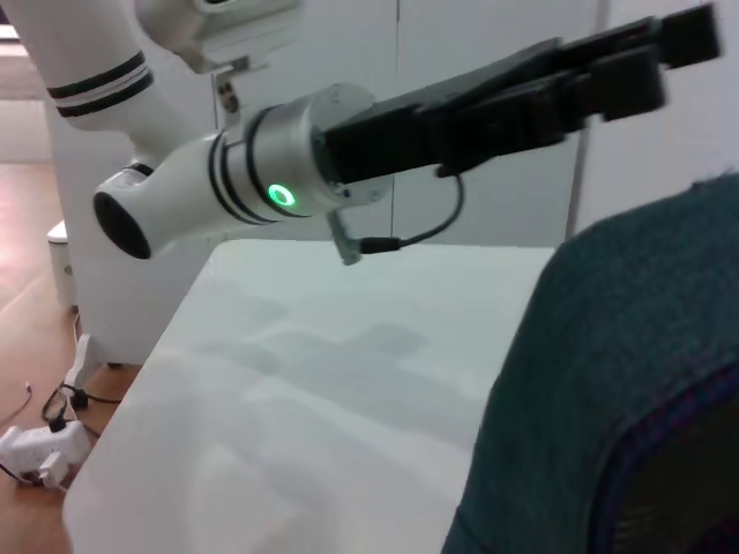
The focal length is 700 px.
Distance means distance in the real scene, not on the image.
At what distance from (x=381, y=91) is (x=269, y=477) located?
35.99 inches

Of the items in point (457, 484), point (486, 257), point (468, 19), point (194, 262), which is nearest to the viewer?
point (457, 484)

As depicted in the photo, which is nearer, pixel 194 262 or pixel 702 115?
pixel 702 115

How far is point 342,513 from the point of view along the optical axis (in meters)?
0.350

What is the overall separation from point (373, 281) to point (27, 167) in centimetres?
366.6

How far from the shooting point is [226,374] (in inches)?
18.33

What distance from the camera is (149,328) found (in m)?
1.753

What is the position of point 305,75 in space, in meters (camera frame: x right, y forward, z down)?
(-0.121, 1.180, -0.344)

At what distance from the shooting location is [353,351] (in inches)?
19.67

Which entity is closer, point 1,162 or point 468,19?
point 468,19

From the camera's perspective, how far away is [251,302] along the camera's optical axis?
566mm

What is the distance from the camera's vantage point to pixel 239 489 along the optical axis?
365 mm

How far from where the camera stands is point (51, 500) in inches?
65.75

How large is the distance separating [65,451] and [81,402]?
0.232 meters

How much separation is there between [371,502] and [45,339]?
82.91 inches

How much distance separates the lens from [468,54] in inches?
45.41

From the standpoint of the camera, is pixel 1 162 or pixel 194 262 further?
pixel 1 162

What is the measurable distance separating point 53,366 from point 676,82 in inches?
71.95

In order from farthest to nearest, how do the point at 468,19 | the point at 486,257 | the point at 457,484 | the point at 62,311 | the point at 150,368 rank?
the point at 62,311, the point at 468,19, the point at 486,257, the point at 150,368, the point at 457,484

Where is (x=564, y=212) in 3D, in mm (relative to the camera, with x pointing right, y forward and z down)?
(338, 1270, -121)

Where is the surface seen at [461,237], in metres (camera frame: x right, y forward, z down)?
(0.157, 1.301, -0.079)

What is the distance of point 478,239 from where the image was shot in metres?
1.302

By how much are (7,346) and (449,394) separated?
2063 millimetres
